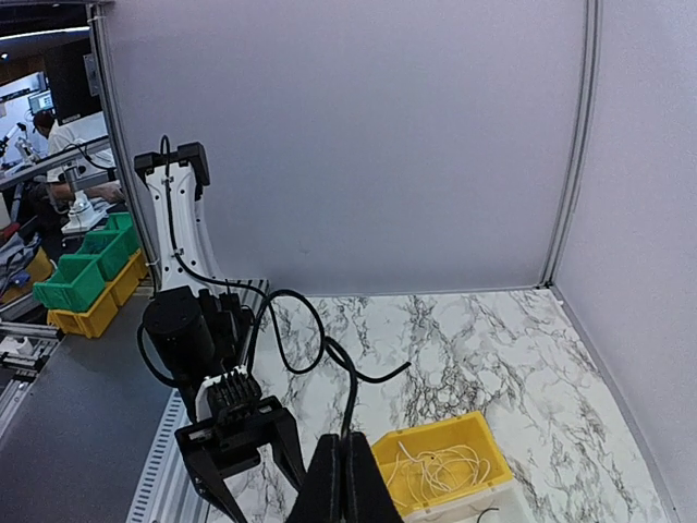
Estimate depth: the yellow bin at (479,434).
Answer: Roughly 0.470 m.
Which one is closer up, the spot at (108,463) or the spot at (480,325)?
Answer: The spot at (108,463), by the look of it.
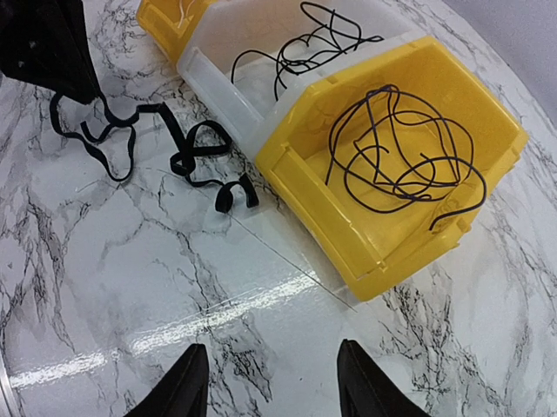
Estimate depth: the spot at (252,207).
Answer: Roughly 0.222 m.
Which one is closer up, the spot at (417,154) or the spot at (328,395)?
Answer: The spot at (328,395), by the look of it.
